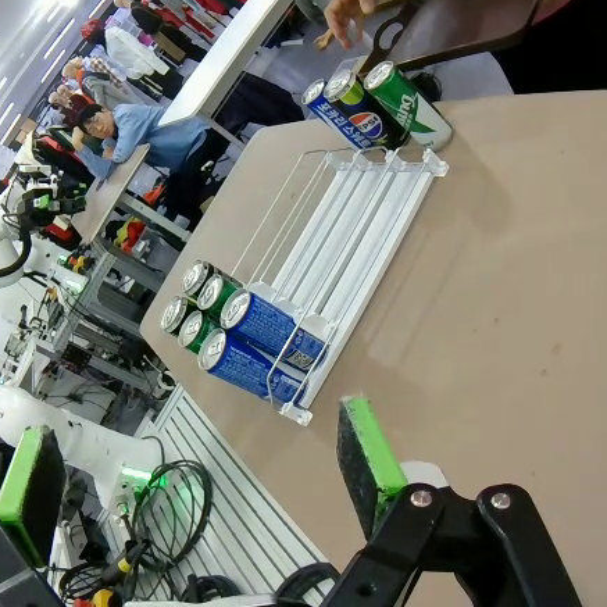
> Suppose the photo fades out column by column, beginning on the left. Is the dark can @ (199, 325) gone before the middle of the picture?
yes
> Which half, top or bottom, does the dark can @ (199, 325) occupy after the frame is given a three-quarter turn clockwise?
bottom
